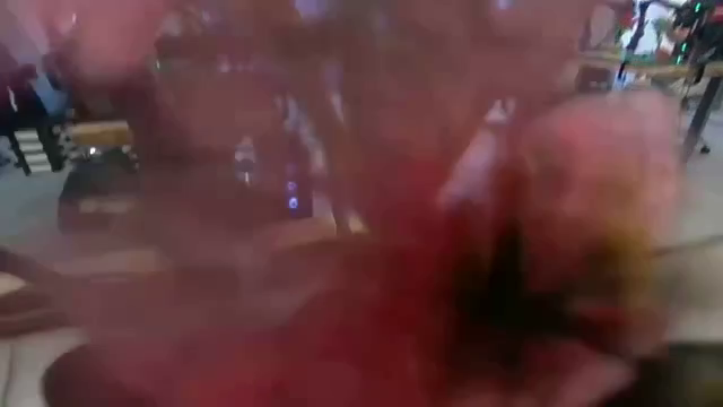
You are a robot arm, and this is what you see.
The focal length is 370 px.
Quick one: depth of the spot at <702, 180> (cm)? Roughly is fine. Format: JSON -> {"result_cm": 273}
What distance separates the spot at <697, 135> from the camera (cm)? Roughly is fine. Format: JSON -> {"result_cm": 297}
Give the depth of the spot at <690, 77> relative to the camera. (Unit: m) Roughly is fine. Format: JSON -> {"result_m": 2.74}
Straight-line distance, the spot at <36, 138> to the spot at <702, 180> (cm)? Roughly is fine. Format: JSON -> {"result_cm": 406}
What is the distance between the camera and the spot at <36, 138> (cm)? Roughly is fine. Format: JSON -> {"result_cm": 146}
